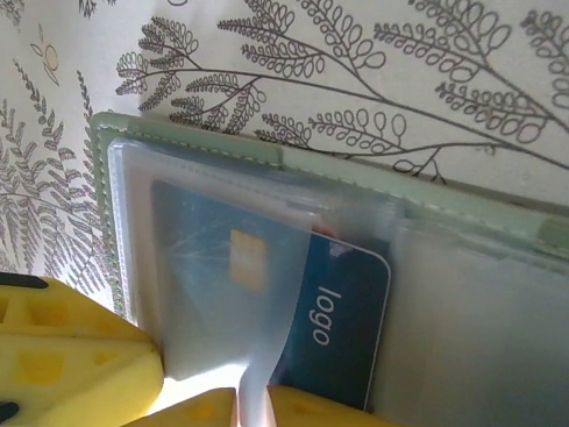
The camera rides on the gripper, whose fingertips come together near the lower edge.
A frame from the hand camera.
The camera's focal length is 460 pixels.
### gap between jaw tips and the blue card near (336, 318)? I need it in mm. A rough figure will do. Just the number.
30

